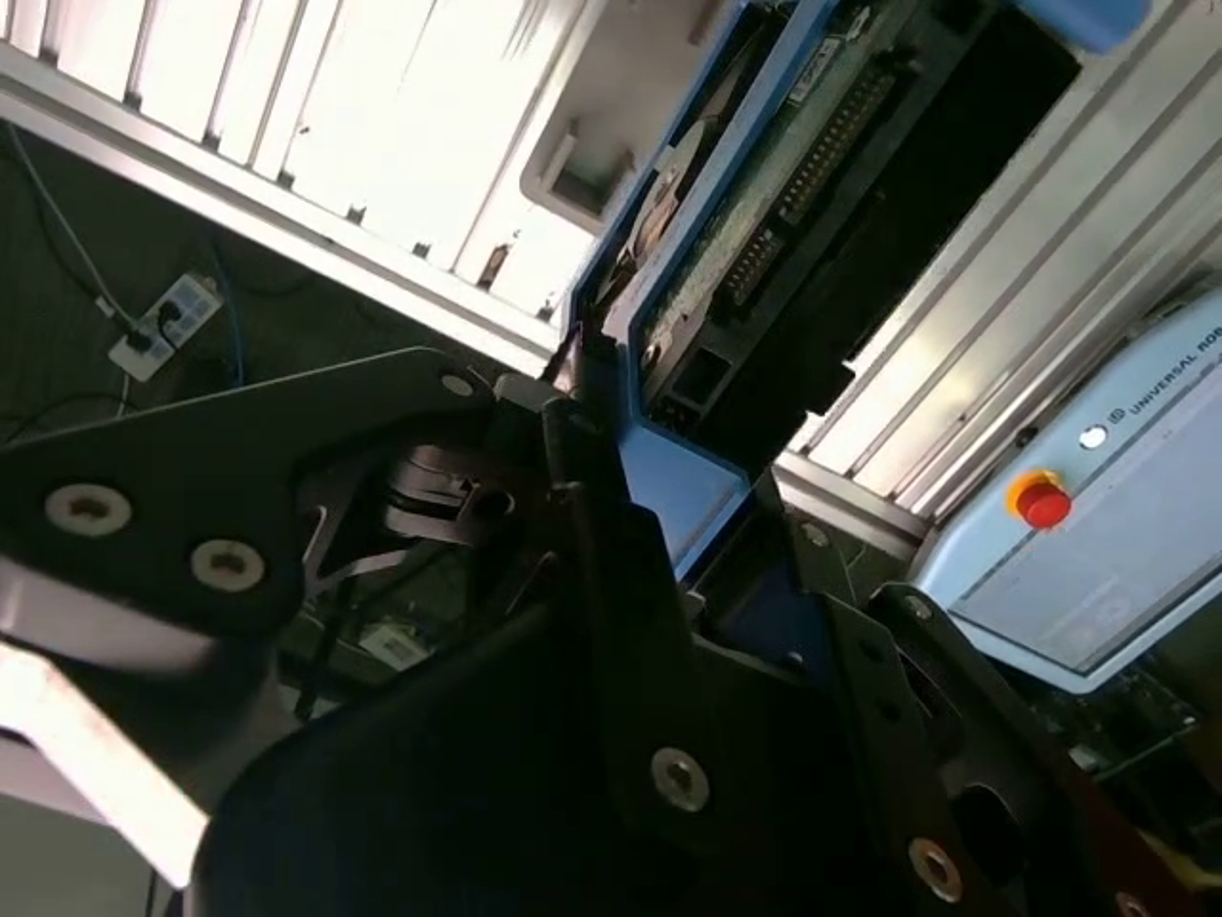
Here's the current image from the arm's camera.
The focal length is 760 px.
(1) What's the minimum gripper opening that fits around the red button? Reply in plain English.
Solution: About 1.2 inches.
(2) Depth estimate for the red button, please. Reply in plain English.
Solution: The camera is 18.6 inches from the red button.
